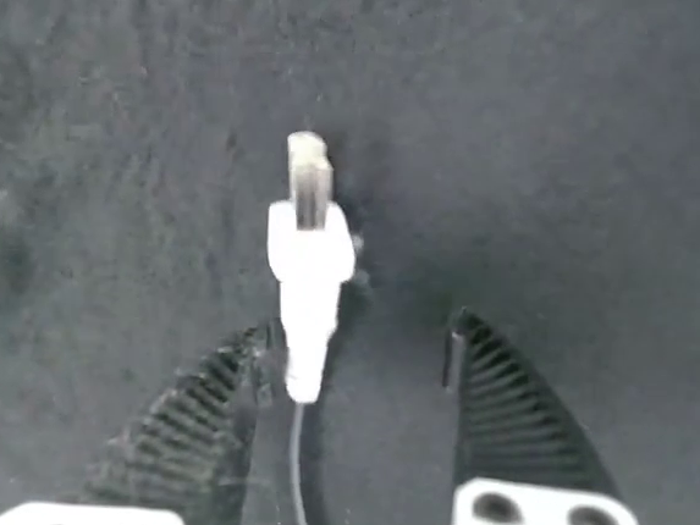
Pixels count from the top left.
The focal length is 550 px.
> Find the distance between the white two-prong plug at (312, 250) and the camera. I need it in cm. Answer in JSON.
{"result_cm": 10.6}
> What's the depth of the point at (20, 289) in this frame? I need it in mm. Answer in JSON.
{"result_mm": 120}
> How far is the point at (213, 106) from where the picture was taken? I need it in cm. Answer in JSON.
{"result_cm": 10.7}
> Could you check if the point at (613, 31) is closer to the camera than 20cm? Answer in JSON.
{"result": true}
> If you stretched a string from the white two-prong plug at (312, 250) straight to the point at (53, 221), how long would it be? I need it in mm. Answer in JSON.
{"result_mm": 56}
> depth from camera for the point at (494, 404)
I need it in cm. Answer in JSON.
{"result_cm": 9.7}
